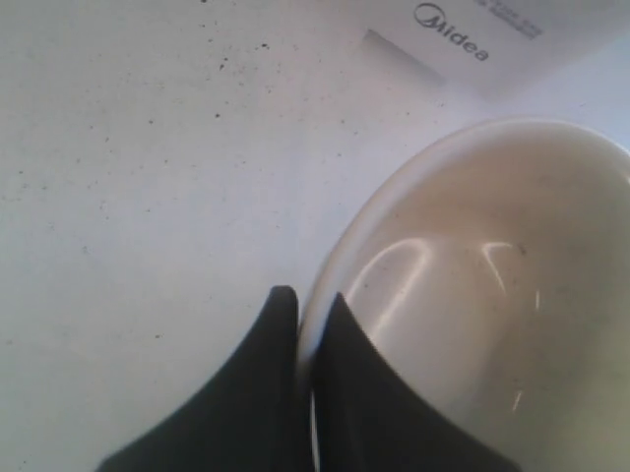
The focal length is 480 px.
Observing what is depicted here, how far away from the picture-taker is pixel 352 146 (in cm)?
21.9

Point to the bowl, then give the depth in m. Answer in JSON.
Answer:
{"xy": [492, 296], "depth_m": 0.165}

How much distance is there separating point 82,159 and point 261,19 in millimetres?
100

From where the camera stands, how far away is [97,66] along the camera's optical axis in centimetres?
20.3

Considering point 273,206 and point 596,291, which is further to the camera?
point 273,206

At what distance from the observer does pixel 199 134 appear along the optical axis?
206 millimetres

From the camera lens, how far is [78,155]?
19.5 cm

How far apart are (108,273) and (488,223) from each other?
141 millimetres

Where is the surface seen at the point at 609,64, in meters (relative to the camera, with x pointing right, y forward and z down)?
(0.180, 0.297, -0.092)

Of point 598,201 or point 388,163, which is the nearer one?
point 598,201

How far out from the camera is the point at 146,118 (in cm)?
20.3

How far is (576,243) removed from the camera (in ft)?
0.502

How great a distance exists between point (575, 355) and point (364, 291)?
70 millimetres

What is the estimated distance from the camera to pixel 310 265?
0.207m

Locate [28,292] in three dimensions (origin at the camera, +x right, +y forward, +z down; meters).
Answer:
(-0.106, 0.182, 0.028)

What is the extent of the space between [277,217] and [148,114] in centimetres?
6.9

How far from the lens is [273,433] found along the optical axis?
66mm

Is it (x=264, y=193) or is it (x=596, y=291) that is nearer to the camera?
(x=596, y=291)
